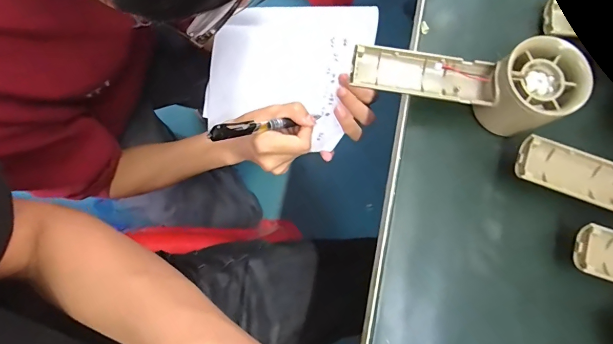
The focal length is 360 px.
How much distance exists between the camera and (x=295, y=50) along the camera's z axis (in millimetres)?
444

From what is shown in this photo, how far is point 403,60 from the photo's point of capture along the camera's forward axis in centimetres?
27.2

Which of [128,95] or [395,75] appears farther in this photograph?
[128,95]

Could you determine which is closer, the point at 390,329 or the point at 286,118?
the point at 390,329

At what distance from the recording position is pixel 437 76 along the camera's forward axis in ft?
0.904

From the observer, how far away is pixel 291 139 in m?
0.389

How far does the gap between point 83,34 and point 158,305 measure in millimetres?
285

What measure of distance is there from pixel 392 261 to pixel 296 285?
198 millimetres

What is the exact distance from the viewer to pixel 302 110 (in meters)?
0.400

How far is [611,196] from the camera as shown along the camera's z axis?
0.261 meters

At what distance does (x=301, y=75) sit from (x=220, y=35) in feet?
0.400

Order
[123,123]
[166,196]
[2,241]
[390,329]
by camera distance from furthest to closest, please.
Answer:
1. [166,196]
2. [123,123]
3. [390,329]
4. [2,241]

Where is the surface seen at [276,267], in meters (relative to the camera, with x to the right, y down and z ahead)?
(-0.037, 0.117, 0.444)

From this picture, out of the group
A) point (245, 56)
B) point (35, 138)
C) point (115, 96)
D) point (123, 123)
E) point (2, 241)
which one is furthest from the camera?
point (123, 123)

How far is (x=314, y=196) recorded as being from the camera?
88.6cm

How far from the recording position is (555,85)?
0.252 meters

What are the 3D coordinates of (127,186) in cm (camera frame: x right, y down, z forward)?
(-25.0, 2.0, 50.5)

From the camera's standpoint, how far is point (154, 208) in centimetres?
71.9

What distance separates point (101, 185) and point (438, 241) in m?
0.428

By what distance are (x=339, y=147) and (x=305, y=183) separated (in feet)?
0.451

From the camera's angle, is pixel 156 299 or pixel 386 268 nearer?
pixel 156 299

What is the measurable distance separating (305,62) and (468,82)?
0.711 feet

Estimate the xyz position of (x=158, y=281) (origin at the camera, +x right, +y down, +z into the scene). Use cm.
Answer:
(-9.7, 7.2, 23.7)
